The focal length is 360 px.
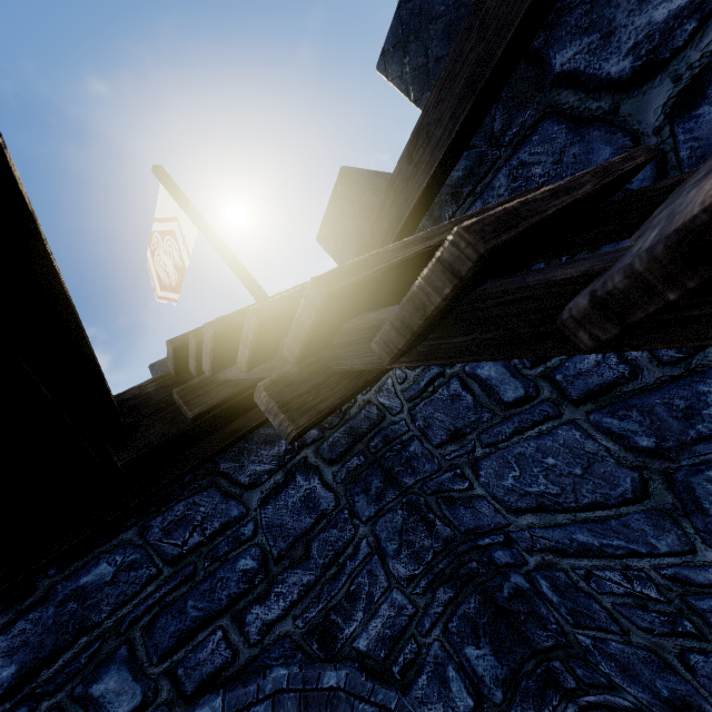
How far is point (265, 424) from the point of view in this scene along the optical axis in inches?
152

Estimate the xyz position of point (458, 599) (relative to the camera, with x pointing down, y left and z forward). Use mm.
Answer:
(2481, -1050, 3633)

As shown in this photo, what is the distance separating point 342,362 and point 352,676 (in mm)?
3188

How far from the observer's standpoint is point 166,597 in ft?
9.34

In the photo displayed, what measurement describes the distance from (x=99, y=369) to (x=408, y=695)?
3.67m

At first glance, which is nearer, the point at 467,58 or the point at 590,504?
the point at 467,58

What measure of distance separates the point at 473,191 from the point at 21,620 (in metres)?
4.18

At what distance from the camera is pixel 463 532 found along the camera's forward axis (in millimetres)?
3645

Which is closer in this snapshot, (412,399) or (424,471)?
(412,399)

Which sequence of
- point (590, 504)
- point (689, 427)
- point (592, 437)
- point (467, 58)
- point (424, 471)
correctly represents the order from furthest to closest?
point (424, 471), point (590, 504), point (592, 437), point (689, 427), point (467, 58)

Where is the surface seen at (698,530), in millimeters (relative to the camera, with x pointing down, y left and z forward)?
(1008, -1980, 2061)

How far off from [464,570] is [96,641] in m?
3.23

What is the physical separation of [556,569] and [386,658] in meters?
1.69

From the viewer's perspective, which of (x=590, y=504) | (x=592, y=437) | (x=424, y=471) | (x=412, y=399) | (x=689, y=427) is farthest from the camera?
(x=424, y=471)

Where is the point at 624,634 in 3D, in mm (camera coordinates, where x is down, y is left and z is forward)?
(2183, -2105, 2789)

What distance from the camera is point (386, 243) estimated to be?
7.47 ft

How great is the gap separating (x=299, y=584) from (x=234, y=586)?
0.57 meters

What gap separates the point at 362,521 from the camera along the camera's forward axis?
370 centimetres

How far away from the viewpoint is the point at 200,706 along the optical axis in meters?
2.56

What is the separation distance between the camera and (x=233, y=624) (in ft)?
9.55

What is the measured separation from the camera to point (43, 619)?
8.38 feet

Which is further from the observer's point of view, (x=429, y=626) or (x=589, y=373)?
(x=429, y=626)

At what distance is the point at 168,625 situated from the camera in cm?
277
